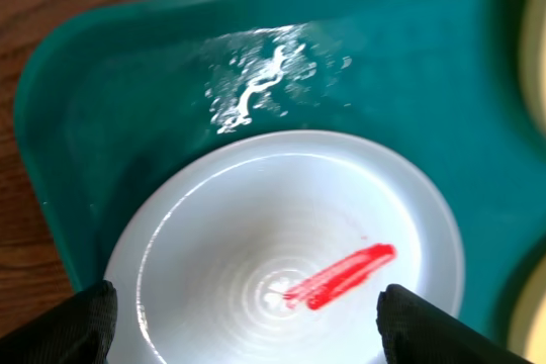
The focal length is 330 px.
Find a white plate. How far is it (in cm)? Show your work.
Position in the image: (291, 198)
Edges: (115, 247), (461, 247)
Size in pixels = 461 - 115 = 346 px
Actual size ≈ 17.7 cm
Distance from the camera = focal length × actual size / size in pixels = 330 × 17.7 / 346 = 16.9 cm
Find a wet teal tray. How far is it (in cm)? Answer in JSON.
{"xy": [399, 79], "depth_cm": 16.5}
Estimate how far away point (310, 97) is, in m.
0.16
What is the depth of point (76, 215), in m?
0.15
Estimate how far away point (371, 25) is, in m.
0.16
